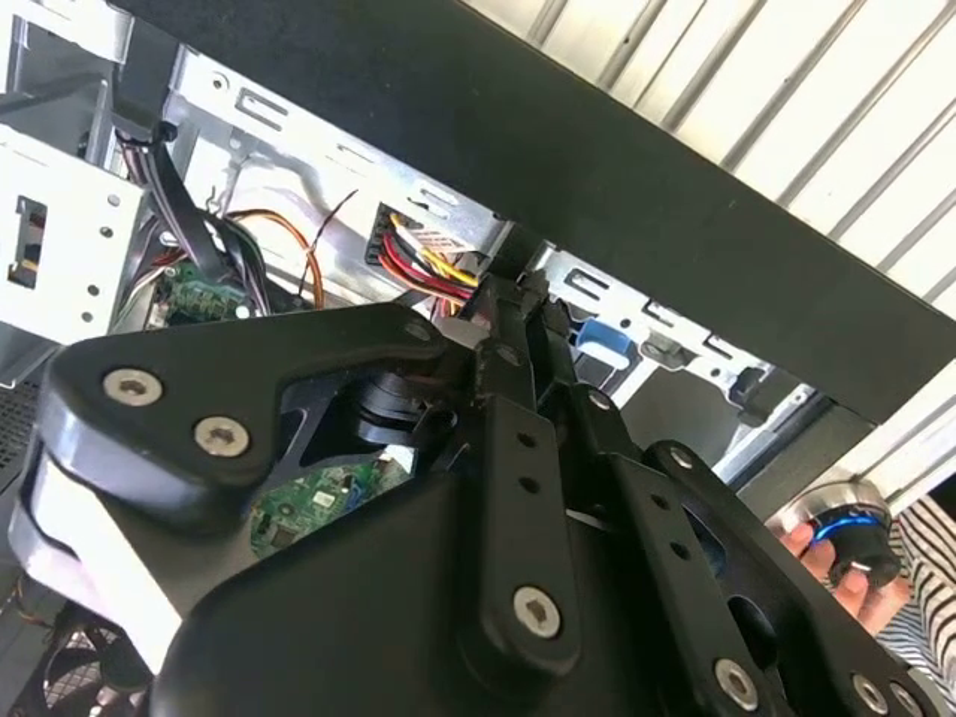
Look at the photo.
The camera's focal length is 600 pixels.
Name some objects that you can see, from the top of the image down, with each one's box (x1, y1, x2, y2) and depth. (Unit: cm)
1. black cable bundle: [117, 122, 272, 315], 17.8 cm
2. green circuit board: [154, 261, 246, 326], 33.3 cm
3. green circuit board: [251, 460, 408, 559], 42.7 cm
4. black computer fan: [12, 605, 152, 717], 35.7 cm

